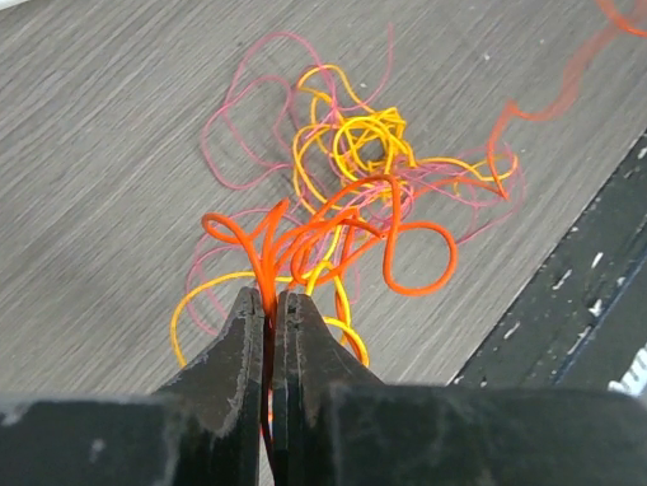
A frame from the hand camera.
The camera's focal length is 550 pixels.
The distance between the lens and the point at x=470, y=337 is 0.360 m.
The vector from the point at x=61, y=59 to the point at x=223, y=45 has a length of 0.085 m.
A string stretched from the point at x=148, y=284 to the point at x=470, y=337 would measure 0.205 m.
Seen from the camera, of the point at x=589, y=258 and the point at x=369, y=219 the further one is the point at x=589, y=258.
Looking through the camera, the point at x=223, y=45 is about 0.299 m away.
